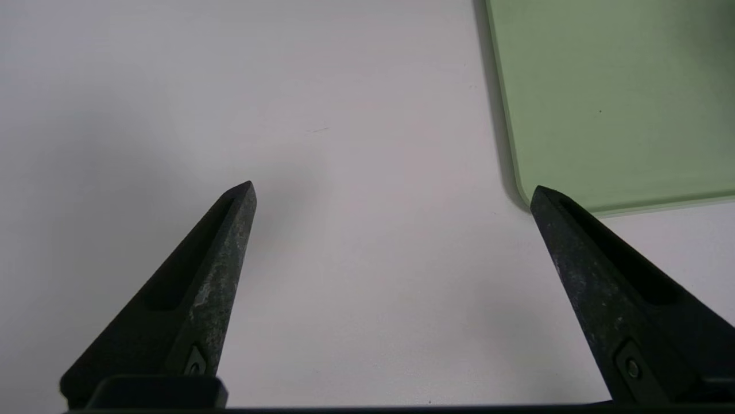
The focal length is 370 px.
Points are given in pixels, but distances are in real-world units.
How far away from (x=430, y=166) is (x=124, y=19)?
0.269 metres

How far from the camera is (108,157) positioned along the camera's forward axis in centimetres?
27.6

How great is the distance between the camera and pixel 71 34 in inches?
11.24

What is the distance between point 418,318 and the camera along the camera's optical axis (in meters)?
0.278

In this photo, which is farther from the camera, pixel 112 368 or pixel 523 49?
pixel 523 49

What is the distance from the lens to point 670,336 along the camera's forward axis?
2.73 inches

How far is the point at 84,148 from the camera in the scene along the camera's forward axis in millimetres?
275

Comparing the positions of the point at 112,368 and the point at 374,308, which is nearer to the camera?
the point at 112,368

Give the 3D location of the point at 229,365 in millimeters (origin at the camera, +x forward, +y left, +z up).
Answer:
(263, 98, -112)

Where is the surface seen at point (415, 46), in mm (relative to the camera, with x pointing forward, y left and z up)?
(306, -40, 134)

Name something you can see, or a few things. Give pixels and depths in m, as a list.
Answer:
- green tray [608,103]: 0.309 m

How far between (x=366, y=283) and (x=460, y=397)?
0.109 m

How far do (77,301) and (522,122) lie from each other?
36.2 cm

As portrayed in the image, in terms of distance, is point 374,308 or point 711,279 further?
point 711,279

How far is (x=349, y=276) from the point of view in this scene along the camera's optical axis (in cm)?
27.8

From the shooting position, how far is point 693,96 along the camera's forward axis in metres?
0.316

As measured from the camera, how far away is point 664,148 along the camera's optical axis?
0.307 m

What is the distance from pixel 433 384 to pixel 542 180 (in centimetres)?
18.0
